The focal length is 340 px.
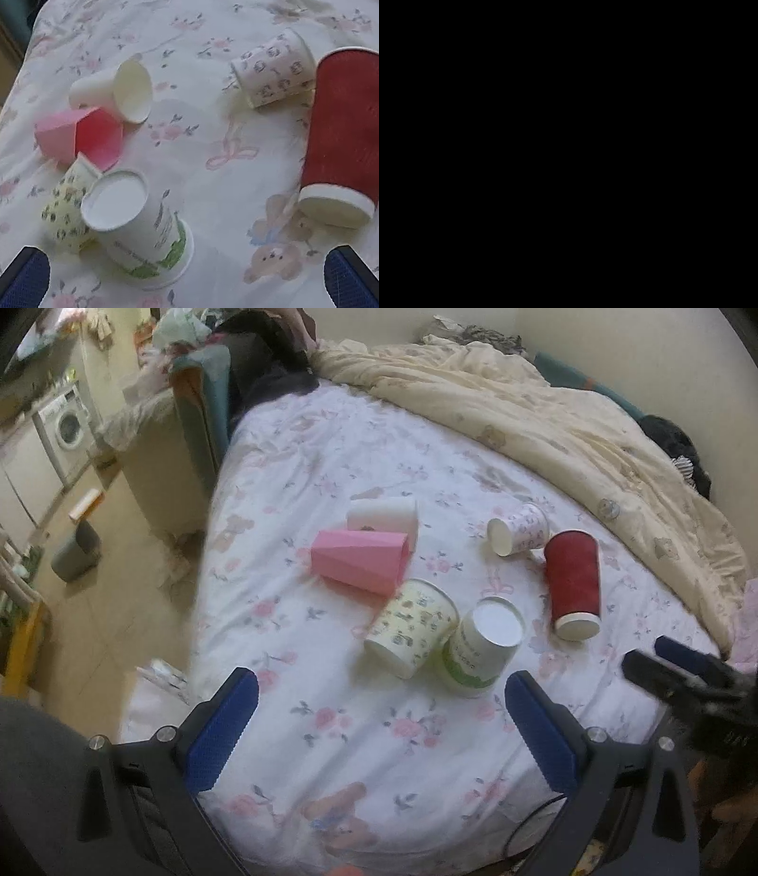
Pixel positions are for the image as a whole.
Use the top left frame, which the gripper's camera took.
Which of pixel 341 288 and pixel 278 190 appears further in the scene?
pixel 278 190

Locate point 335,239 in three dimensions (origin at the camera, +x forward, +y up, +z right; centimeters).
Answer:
(23.3, -6.5, 11.2)

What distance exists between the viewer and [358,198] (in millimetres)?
203

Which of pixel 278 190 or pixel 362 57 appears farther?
pixel 278 190

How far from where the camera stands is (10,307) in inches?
3.21

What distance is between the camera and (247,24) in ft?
1.437

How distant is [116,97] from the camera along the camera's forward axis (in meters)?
0.336

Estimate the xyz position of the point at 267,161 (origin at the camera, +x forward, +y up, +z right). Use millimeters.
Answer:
(300, -7, 71)

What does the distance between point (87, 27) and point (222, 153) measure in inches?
15.01

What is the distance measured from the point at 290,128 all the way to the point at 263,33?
17.0 centimetres

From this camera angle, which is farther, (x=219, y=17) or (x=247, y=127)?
(x=219, y=17)

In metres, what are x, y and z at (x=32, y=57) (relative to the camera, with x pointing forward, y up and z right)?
(0.537, 0.172, -0.281)

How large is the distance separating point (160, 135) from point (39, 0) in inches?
20.75

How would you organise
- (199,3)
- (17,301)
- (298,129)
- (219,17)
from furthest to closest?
(199,3) > (219,17) > (298,129) > (17,301)

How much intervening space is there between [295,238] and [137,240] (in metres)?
0.120

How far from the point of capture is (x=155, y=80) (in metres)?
0.419

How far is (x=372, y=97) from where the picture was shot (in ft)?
0.749

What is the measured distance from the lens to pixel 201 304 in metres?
0.234

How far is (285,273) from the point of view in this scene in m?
0.228

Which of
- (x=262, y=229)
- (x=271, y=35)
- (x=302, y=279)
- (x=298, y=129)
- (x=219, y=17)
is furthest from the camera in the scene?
(x=219, y=17)

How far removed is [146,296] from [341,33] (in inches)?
14.04

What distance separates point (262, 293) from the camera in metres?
0.223

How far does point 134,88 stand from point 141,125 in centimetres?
4.3
